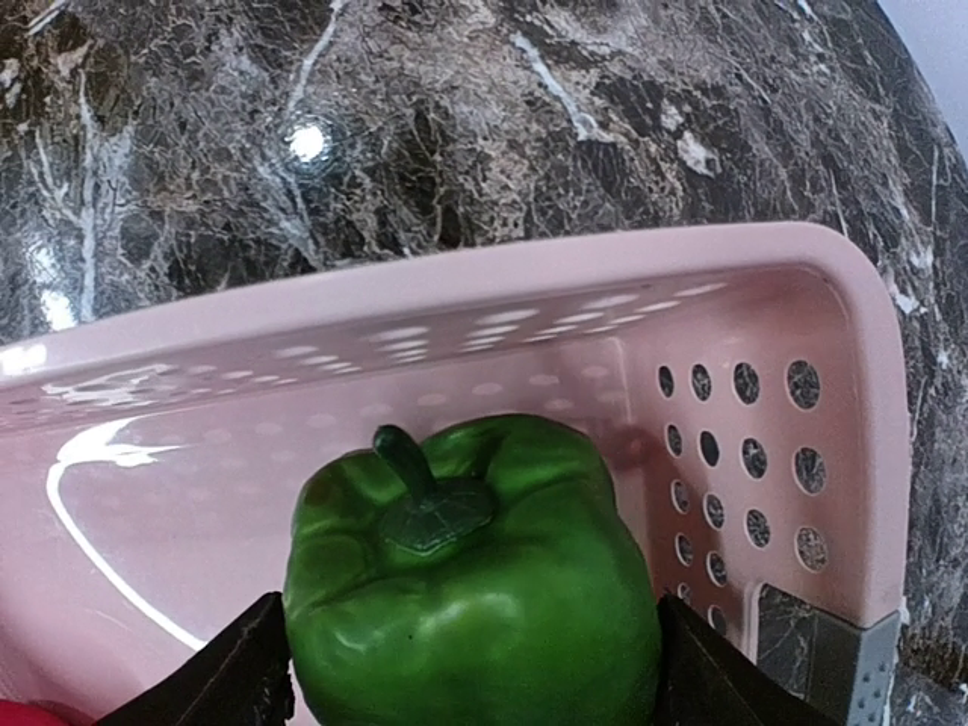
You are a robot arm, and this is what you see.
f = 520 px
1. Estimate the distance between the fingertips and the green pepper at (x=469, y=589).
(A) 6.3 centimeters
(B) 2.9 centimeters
(B)
